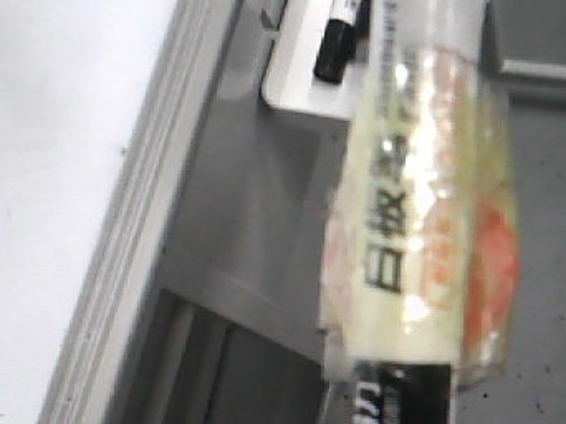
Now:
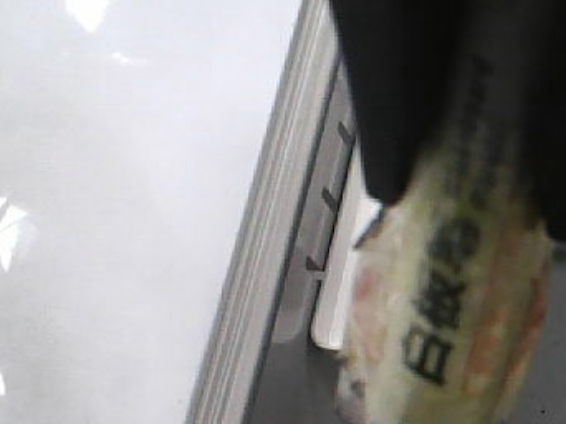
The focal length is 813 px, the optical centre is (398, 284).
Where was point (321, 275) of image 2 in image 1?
[275, 35]
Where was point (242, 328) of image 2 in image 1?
[201, 23]
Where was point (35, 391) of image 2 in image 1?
out of view
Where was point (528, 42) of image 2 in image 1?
moved
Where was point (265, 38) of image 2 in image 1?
out of view
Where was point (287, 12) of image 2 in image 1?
out of view
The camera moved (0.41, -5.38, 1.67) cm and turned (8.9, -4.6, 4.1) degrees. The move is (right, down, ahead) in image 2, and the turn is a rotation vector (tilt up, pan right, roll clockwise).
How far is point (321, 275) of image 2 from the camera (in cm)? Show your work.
In image 1: (275, 35)
Lens distortion: small
Corrected for the turn = (275, 35) rotated by (-8.9, 4.6, -4.1) degrees = (332, 176)
Shift in y = 176 - 275 = -99 px
Pixels from centre = 176 - 284 = -108 px
Depth = (focal length * move down - pixels from centre * move ahead) / shift = (813 * (-5.38) - (-108) * 1.67) / (-99) = (-4373.94 - (-180.36)) / (-99) = -4193.58 / (-99) = 42.4 cm
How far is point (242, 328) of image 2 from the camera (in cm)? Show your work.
In image 1: (201, 23)
Lens distortion: small
Corrected for the turn = (201, 23) rotated by (-8.9, 4.6, -4.1) degrees = (262, 171)
Shift in y = 171 - 328 = -157 px
Pixels from centre = 171 - 284 = -113 px
Depth = (focal length * move down - pixels from centre * move ahead) / shift = (813 * (-5.38) - (-113) * 1.67) / (-157) = (-4373.94 - (-188.71)) / (-157) = -4185.23 / (-157) = 26.7 cm
